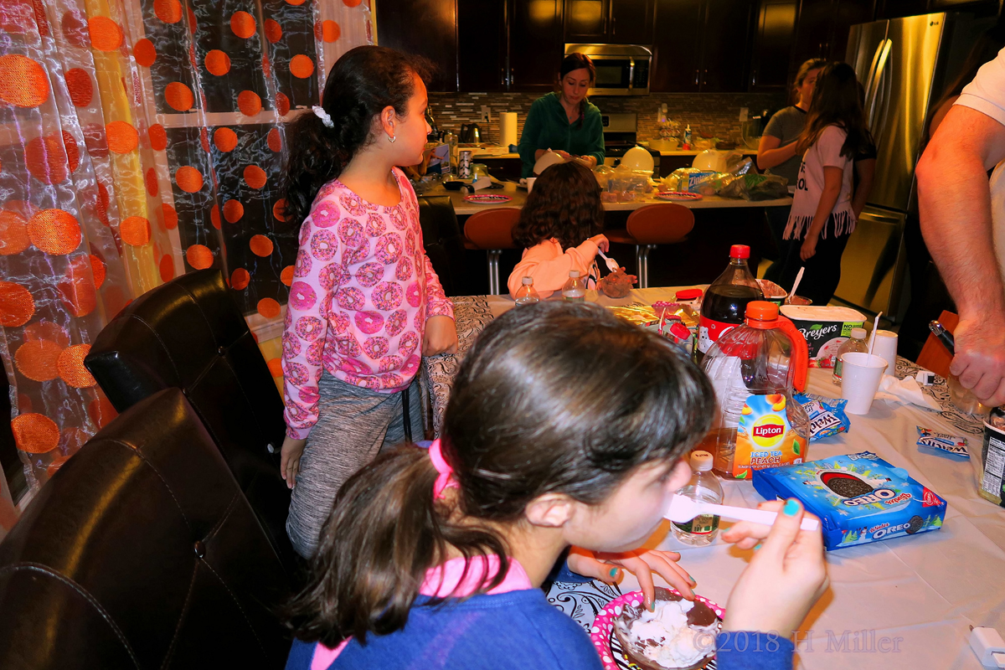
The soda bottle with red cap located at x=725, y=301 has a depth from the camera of one hundred forty-three centimetres.
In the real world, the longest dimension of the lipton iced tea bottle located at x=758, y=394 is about twenty-eight centimetres.
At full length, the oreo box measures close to twenty-seven centimetres.
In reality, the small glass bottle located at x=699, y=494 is seven centimetres wide.
